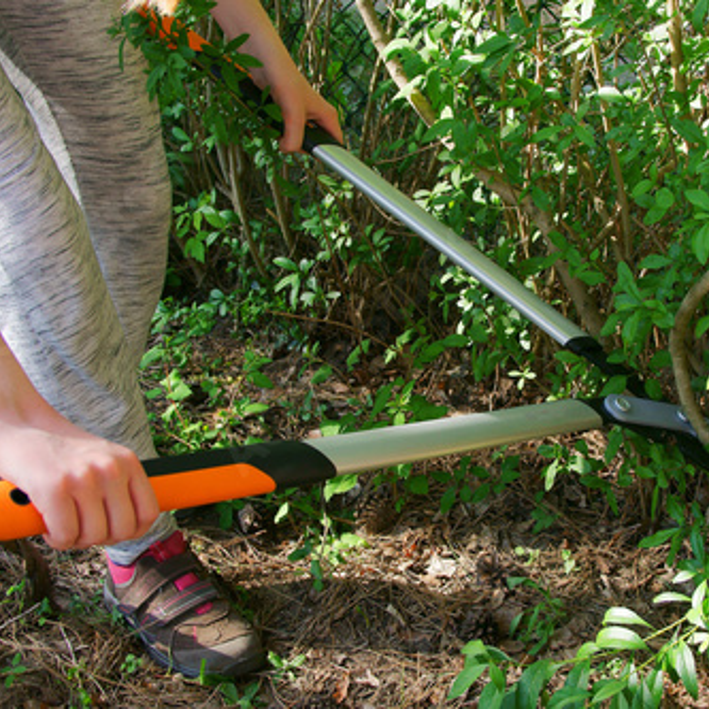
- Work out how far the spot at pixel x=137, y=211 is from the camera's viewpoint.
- approx. 112.1cm
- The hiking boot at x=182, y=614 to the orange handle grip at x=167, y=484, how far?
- approx. 35.0cm
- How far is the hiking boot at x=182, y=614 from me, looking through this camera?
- approx. 111.6cm
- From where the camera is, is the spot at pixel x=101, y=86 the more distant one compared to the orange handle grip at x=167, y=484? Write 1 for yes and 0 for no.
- 1
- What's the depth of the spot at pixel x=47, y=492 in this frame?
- approx. 70.9cm
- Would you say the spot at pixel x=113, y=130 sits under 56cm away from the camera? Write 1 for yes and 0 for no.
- 0
